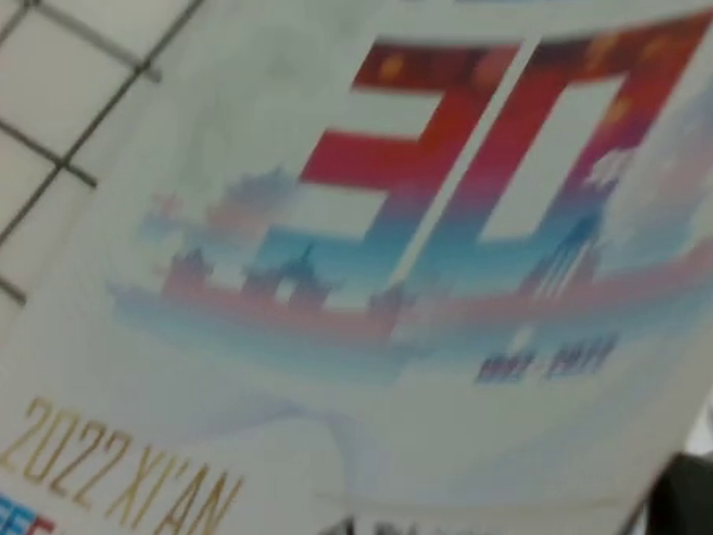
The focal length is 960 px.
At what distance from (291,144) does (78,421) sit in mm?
102

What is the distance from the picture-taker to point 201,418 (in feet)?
0.848

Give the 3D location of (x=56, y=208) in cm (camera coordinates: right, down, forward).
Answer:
(-9.3, -1.8, 29.5)

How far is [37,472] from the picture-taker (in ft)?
0.852

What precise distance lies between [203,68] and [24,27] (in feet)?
0.207

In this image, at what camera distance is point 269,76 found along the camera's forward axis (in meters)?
0.301

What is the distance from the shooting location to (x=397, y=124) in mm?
288

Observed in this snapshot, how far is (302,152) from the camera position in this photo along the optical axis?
0.289 meters

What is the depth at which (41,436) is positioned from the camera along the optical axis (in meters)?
0.264

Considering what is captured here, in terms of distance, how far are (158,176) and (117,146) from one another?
0.019m

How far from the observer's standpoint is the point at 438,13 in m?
0.303

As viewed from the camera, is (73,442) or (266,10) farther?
(266,10)

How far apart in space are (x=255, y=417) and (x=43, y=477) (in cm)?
6.0

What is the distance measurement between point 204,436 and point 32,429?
0.050 meters

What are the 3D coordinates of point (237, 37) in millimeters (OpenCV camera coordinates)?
(-38, -74, 308)

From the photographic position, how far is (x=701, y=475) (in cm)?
10.9

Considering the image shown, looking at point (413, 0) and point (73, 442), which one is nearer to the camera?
point (73, 442)

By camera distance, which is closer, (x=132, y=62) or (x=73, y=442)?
(x=73, y=442)

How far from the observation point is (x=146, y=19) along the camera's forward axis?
1.027 ft

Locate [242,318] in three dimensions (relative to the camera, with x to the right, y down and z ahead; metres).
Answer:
(-0.032, 0.014, 0.269)

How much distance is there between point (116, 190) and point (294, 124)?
5.8 centimetres
